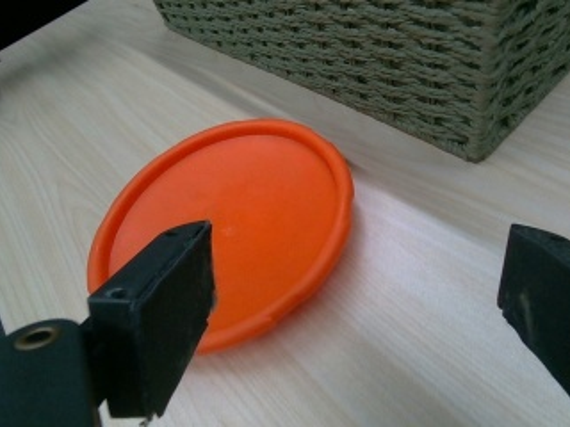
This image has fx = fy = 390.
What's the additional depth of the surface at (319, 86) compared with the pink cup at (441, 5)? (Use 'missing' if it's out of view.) missing
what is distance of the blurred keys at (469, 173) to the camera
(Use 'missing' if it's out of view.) missing
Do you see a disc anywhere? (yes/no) Yes
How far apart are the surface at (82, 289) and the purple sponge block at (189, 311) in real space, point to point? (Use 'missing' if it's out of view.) missing
